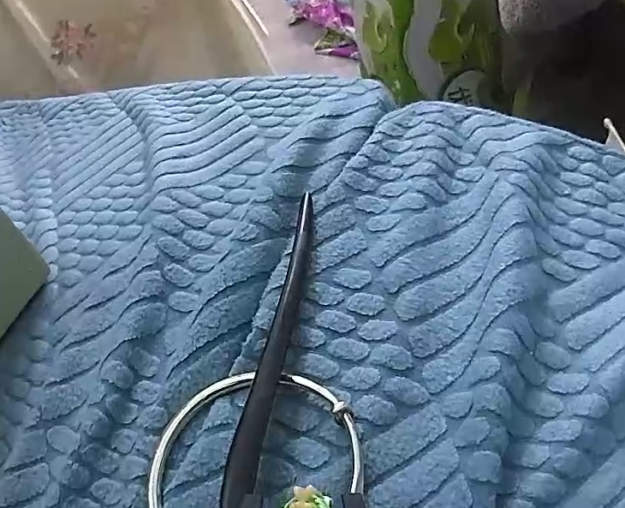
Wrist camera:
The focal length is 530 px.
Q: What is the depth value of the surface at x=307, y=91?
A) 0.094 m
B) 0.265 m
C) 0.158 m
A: B
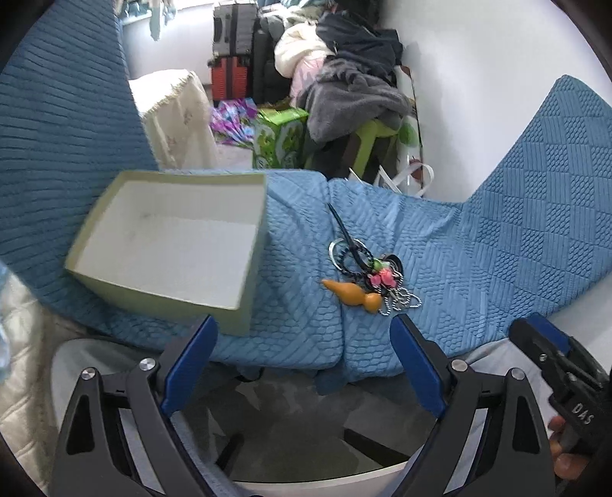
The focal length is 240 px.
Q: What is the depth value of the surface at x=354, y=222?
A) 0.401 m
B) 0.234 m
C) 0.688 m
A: A
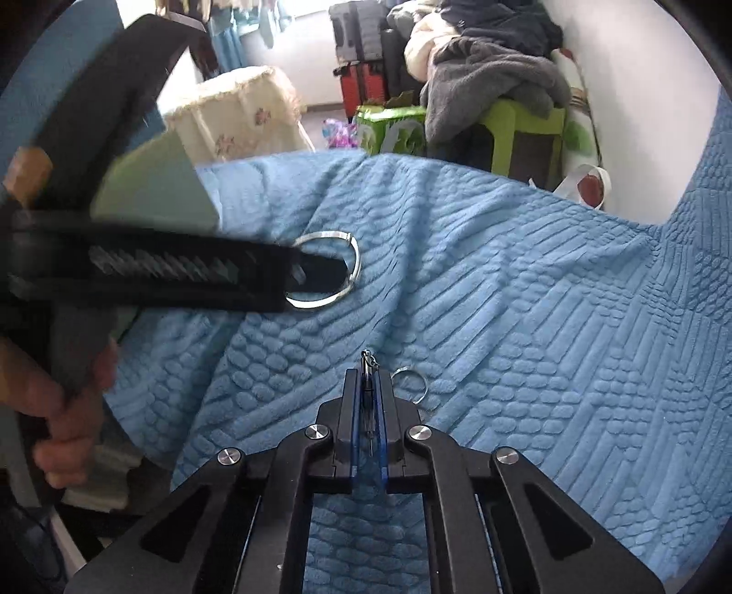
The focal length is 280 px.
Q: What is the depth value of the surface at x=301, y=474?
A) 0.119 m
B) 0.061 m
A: B
